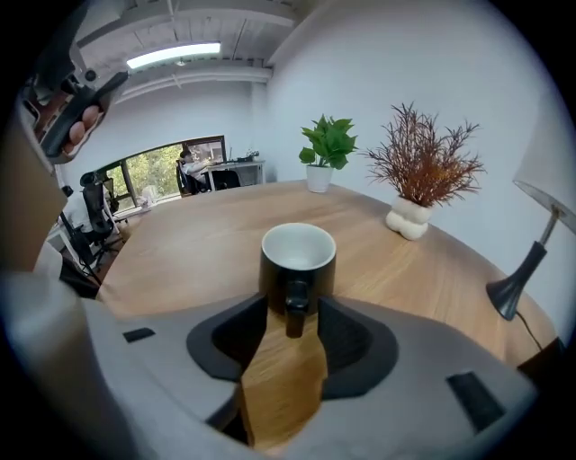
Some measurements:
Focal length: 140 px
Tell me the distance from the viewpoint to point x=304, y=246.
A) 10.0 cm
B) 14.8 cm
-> B
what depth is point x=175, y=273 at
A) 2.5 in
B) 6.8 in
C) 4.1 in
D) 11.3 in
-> B
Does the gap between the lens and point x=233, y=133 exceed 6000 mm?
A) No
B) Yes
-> A
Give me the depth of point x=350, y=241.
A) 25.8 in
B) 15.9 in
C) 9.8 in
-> C
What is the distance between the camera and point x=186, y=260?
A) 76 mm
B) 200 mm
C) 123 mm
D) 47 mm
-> B
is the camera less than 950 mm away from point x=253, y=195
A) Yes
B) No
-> A
